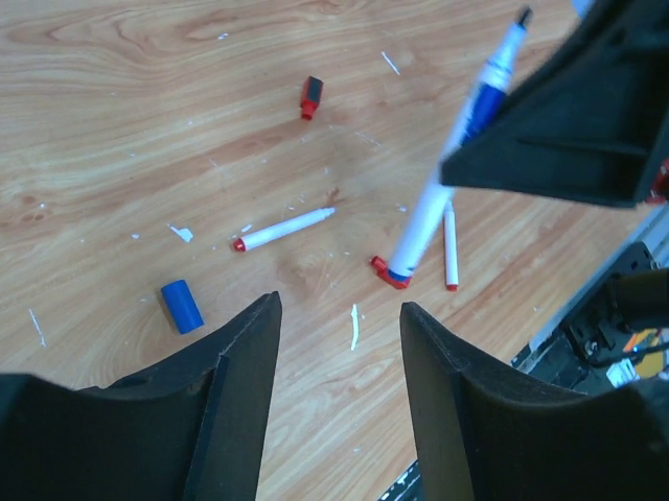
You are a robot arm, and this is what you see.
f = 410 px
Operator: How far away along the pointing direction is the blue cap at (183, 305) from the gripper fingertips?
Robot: Around 4.8 cm
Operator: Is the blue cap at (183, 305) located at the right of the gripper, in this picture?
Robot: No
